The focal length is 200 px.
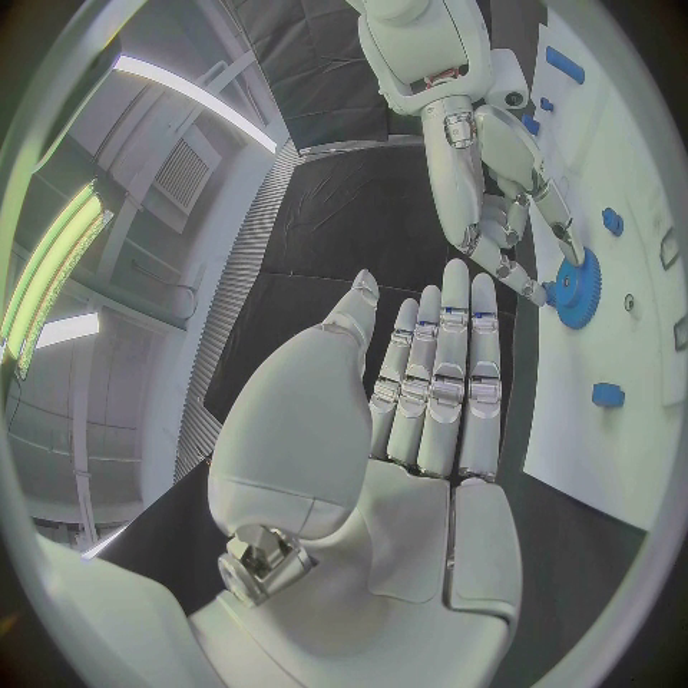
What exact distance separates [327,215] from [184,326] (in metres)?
1.419

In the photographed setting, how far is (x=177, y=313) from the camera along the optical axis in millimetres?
1327

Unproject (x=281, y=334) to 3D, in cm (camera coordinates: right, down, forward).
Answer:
(-31.4, -4.2, 90.2)

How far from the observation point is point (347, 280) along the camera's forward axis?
31.31 inches

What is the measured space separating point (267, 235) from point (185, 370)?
3.744ft

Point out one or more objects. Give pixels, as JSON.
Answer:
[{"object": "flat palm", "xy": [406, 532]}, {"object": "gear", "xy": [578, 291]}]

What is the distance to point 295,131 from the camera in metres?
0.883

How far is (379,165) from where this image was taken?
0.835 metres

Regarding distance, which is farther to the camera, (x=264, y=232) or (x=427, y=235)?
(x=264, y=232)

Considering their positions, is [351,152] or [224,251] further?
[224,251]

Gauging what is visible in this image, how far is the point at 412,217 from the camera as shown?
2.365 feet

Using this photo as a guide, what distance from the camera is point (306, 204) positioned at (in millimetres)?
996

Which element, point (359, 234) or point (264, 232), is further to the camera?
point (264, 232)

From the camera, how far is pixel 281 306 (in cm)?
93.4

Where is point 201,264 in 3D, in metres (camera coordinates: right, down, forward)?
(-1.227, -0.547, 1.316)

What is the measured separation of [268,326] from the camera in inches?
37.43

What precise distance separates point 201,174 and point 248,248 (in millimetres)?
877

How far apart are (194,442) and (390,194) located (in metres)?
1.821
